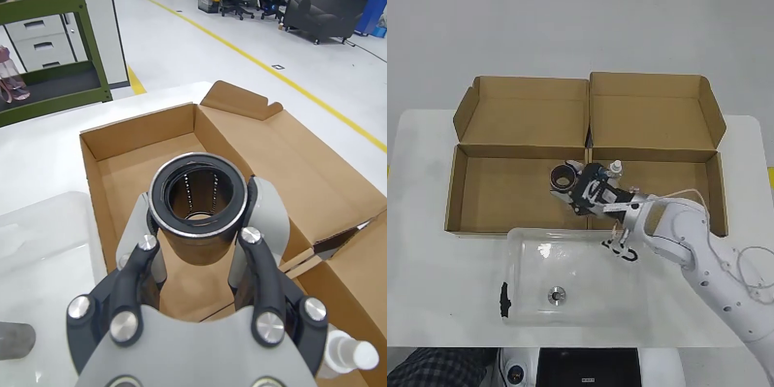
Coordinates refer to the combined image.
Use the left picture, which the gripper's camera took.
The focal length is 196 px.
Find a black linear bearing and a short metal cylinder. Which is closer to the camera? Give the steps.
Black linear bearing: pixel (196, 238), depth ~ 9.6 cm
Short metal cylinder: pixel (3, 341), depth ~ 17.2 cm
Depths: 9.6 < 17.2
Closer: black linear bearing
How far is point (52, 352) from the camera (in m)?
0.209
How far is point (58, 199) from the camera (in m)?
0.210
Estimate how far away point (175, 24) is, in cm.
295.2
